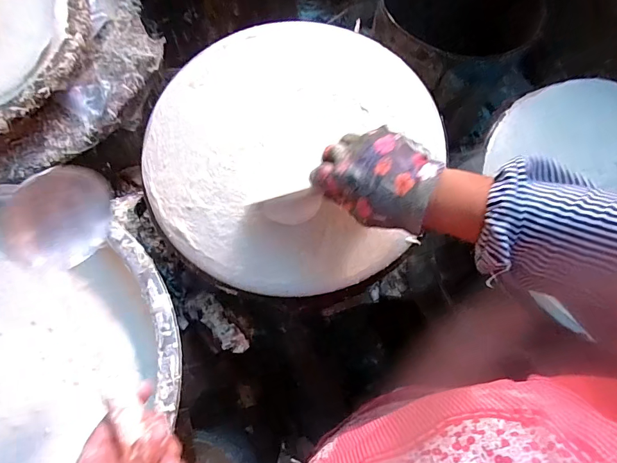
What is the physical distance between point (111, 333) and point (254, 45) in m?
0.440

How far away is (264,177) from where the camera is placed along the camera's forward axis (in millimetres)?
465

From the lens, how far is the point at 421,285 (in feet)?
2.640

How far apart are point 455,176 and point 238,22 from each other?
0.681m

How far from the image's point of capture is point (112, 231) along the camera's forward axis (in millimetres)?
504

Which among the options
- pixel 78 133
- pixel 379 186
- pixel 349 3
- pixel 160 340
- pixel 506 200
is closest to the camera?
pixel 506 200

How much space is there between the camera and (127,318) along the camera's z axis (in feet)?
1.735

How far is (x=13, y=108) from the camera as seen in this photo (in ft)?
1.735

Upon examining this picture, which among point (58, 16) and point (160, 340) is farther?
point (58, 16)

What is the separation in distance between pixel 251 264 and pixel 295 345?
0.859 metres

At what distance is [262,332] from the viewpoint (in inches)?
47.80

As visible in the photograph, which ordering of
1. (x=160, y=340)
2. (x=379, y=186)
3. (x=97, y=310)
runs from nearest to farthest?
(x=379, y=186), (x=160, y=340), (x=97, y=310)

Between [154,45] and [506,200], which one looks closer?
[506,200]

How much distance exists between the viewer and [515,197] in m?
0.289

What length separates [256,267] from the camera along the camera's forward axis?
0.445m

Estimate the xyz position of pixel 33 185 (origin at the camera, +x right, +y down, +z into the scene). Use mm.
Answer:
(-227, -38, 319)

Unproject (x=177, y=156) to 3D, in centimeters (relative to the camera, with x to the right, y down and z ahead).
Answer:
(-16.5, -9.5, 48.6)

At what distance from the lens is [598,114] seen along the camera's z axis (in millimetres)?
515

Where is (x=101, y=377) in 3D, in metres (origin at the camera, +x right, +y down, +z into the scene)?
(-0.274, 0.192, 0.508)

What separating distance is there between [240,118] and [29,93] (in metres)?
0.310

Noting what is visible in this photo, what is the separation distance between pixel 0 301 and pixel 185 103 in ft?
1.236

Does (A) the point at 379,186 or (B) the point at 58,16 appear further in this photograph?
(B) the point at 58,16

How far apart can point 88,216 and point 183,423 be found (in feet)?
1.571
